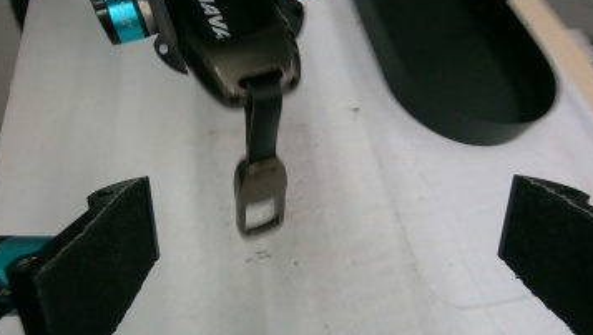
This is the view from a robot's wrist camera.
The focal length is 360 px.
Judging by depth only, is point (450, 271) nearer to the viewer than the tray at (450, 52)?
Yes.
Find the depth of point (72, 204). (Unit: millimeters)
222 millimeters.
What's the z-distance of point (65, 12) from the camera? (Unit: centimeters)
30.5 centimeters.
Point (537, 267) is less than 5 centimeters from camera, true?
No.
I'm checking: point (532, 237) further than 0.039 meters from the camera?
Yes.
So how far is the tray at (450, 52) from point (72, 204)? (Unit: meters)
0.357 meters.
